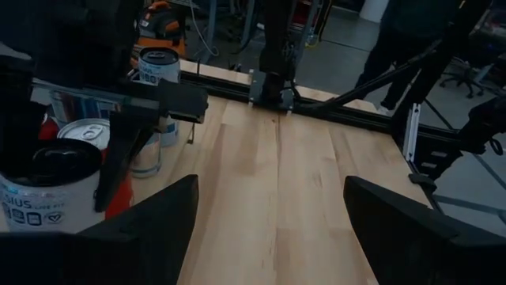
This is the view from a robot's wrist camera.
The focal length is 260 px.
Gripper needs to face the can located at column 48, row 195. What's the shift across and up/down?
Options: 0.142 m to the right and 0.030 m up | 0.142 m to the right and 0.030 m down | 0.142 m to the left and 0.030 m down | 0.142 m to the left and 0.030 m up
0.142 m to the left and 0.030 m down
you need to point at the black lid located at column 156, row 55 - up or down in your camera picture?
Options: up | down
up
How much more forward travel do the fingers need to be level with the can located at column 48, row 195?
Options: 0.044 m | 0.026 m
0.044 m
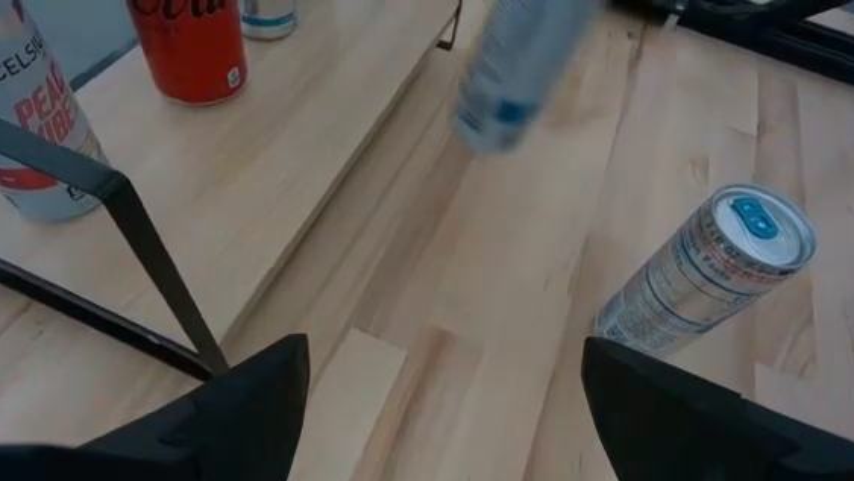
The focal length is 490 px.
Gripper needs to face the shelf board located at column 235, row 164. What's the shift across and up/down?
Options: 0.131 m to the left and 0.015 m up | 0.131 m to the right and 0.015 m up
0.131 m to the left and 0.015 m up
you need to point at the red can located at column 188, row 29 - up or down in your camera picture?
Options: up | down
up
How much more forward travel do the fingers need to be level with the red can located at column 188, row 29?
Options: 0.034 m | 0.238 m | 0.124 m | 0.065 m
0.238 m
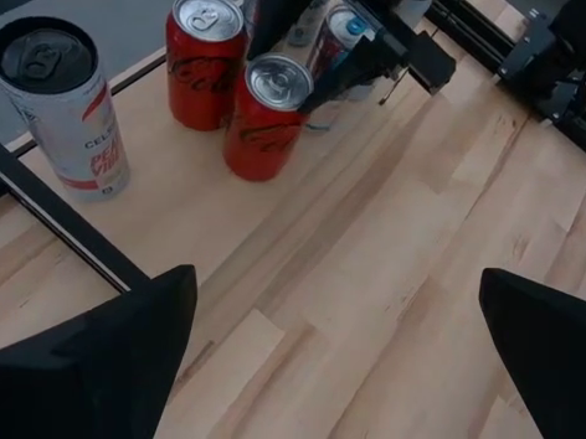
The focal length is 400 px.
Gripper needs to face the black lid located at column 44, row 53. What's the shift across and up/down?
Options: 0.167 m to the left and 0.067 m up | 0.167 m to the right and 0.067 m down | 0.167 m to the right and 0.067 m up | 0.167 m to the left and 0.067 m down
0.167 m to the left and 0.067 m up
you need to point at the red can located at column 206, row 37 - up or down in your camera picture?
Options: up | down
up
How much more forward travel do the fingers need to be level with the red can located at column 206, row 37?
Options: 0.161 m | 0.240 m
0.240 m
